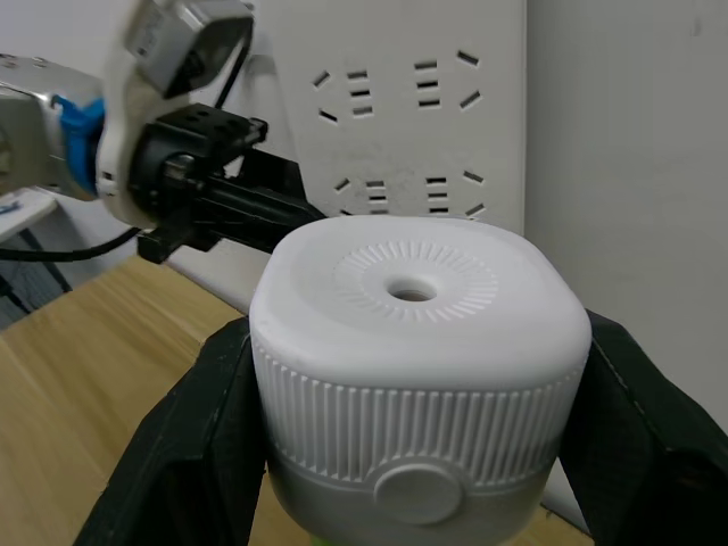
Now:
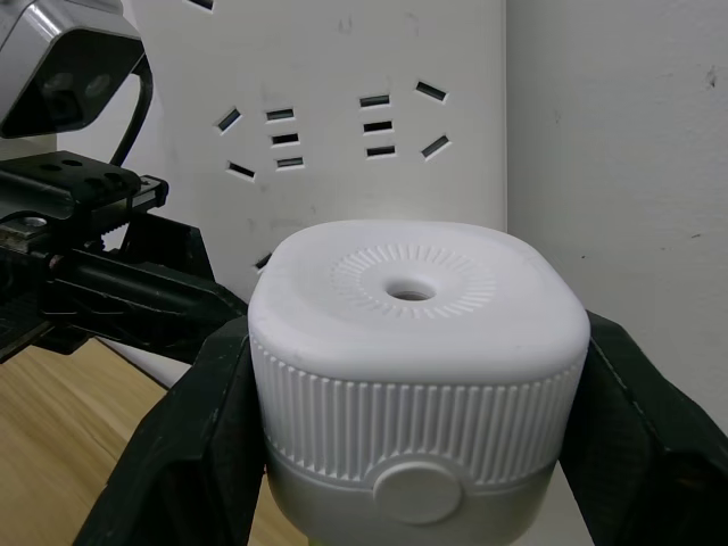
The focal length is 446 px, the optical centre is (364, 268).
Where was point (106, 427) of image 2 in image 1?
[190, 337]
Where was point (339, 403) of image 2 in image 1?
moved
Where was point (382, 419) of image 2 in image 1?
moved
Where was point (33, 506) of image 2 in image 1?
[143, 392]
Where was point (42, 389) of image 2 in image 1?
[135, 309]
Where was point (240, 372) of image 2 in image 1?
on the gripper
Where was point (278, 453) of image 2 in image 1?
on the gripper
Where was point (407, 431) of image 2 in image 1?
moved
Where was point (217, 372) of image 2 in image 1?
on the gripper
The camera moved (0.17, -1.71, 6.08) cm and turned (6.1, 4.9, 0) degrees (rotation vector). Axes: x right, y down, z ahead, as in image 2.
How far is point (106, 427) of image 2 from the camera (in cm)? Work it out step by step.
In image 1: (190, 337)
Lens distortion: small
Without the rotation = (190, 337) rotated by (-6.1, -4.9, 0) degrees = (140, 390)
Shift in y = 390 - 427 = -37 px
Pixels from centre = 390 - 268 = 122 px
Depth = (focal length * move down - pixels from centre * move ahead) / shift = (446 * (-1.71) - 122 * 6.08) / (-37) = (-762.66 - 741.76) / (-37) = -1504.42 / (-37) = 40.7 cm
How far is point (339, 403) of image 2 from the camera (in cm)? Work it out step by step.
In image 1: it moved, so can't triangulate
Estimated depth ≈ 6.1 cm
